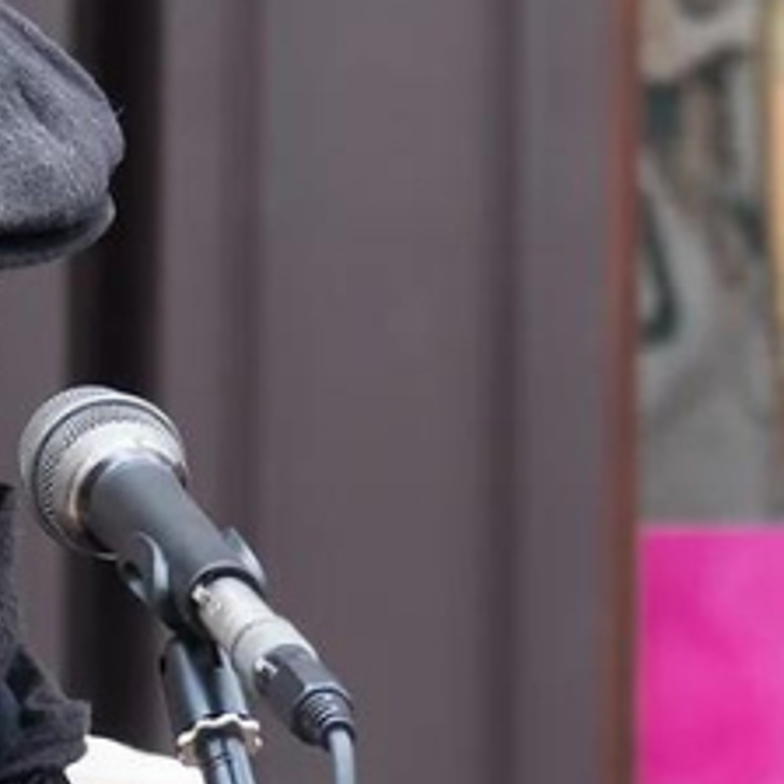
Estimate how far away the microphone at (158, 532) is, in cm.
469.1
